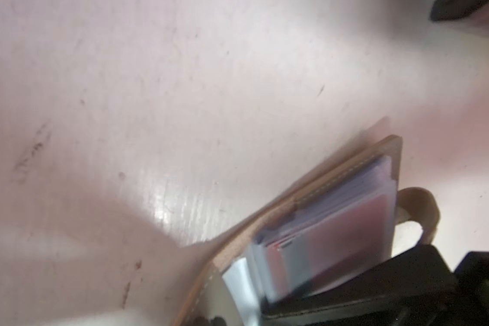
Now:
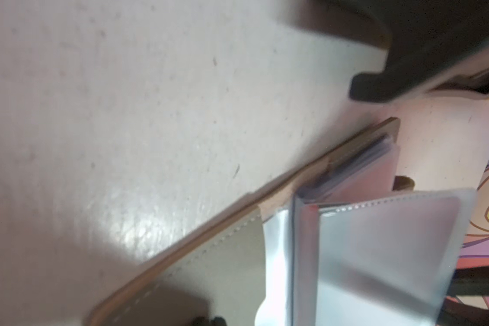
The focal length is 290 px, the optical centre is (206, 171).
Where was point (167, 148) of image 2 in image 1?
[278, 53]
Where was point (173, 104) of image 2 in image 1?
[288, 16]
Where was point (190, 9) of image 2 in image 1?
out of view
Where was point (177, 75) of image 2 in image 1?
out of view
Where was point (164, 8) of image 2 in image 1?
out of view
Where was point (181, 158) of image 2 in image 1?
[286, 64]
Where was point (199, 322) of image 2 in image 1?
on the gripper
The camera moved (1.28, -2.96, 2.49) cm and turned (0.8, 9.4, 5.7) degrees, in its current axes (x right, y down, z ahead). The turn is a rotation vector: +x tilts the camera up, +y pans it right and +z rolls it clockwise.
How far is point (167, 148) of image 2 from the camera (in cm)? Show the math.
In image 1: (278, 53)
Lens distortion: small, but non-square pixels can throw off triangulation
Depth by eye ~ 6.8 cm
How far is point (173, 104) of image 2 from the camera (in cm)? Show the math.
In image 1: (288, 16)
Lens distortion: small, but non-square pixels can throw off triangulation
Depth by eye ~ 6.5 cm
